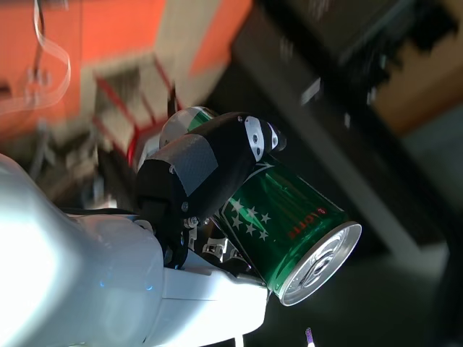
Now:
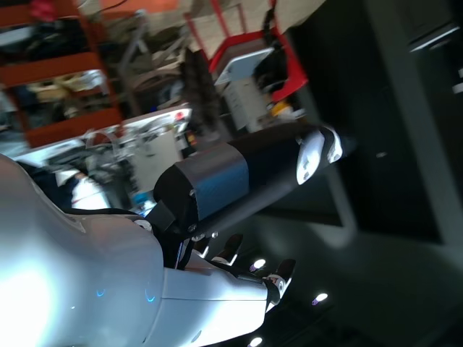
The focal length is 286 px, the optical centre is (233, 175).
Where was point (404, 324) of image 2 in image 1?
out of view
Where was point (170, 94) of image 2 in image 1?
[92, 195]
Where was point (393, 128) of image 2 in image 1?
[312, 166]
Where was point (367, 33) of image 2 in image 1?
[261, 95]
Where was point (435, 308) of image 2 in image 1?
[414, 319]
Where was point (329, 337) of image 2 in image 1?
out of view
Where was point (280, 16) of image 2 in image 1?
[183, 98]
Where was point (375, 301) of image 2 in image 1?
[362, 334]
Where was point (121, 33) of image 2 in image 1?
[23, 149]
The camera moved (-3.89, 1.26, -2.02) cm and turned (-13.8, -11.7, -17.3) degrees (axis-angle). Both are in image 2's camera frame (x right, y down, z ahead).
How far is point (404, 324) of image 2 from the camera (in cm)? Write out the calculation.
Match in image 1: out of view, so can't triangulate
Depth by eye ≈ 310.6 cm
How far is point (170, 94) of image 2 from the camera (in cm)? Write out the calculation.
Match in image 1: (92, 195)
Lens distortion: small
With the camera's turn undone = (92, 195) rotated by (13.8, 11.7, 17.3) degrees = (166, 95)
Parallax in x = 166 - 170 = -4 px, too small to triangulate
Depth by eye ≈ 247.3 cm
